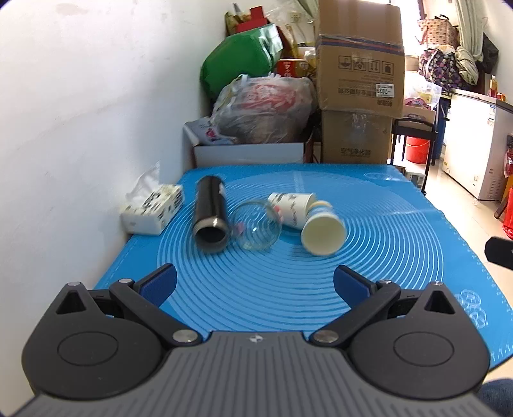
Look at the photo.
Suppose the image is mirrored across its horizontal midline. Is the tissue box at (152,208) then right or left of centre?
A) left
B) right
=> A
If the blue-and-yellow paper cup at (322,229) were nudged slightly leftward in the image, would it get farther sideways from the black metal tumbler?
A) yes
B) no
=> B
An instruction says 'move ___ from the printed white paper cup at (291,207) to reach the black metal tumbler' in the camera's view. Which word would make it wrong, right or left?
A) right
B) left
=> A
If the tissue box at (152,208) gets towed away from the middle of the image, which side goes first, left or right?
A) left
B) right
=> A
